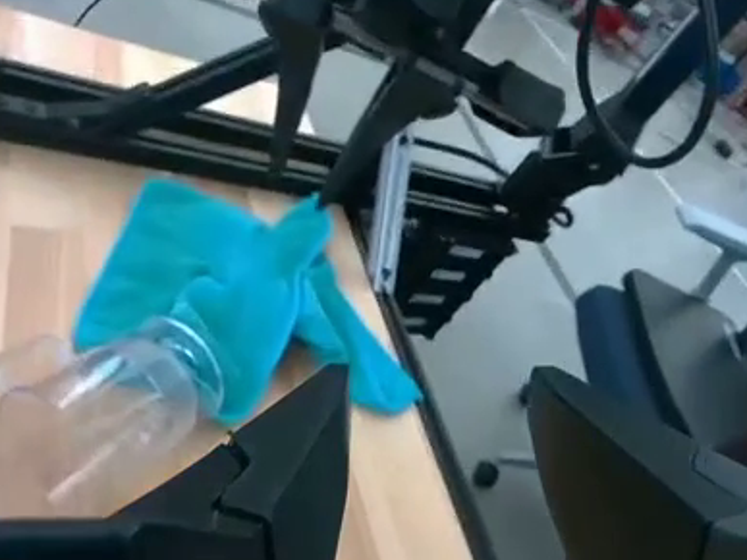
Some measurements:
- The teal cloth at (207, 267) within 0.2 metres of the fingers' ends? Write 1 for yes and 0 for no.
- 0
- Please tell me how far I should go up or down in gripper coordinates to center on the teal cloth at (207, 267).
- down 0.089 metres
